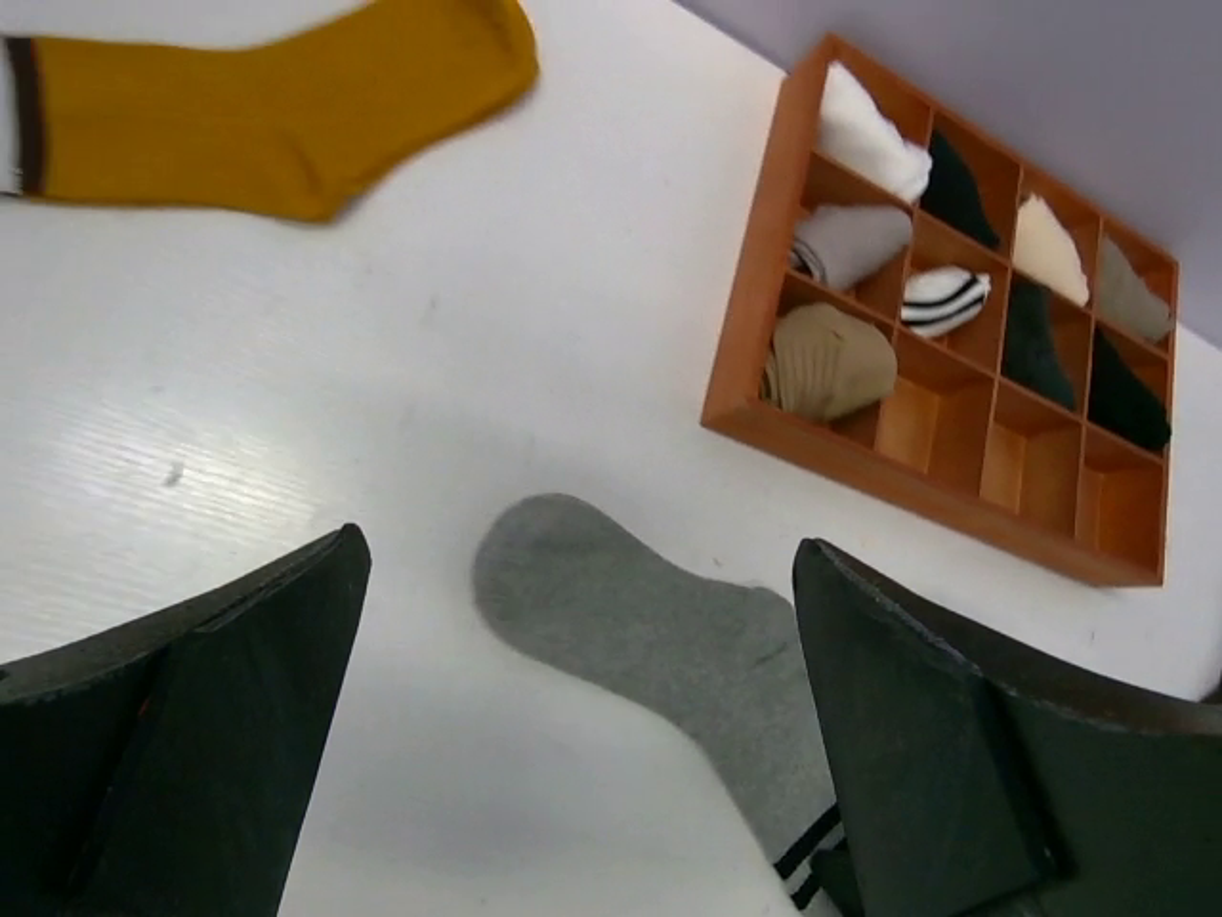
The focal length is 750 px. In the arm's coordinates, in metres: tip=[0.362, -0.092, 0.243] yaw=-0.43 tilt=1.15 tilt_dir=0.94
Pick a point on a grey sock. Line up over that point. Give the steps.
Grey sock: at (701, 650)
Where the gripper would land: (396, 596)
Gap right in the image ≈ 0.166 m
Gap up in the image ≈ -0.024 m
Image right, in the arm's axes = (cos(yaw), sin(yaw)) = (cos(-0.43), sin(-0.43)) = (0.909, -0.417)
Image up, in the arm's axes = (-sin(yaw), cos(yaw)) = (0.417, 0.909)
Move = gap right * image right + gap up * image up = 0.166 * (0.909, -0.417) + (-0.024) * (0.417, 0.909) = (0.141, -0.091) m
Target = tip + move = (0.362, -0.092) + (0.141, -0.091) = (0.503, -0.183) m
Length of the move = sqrt(0.141^2 + (-0.091)^2) = 0.168 m
Lined up already (within 0.02 m)? 0.168 >= 0.02, so no
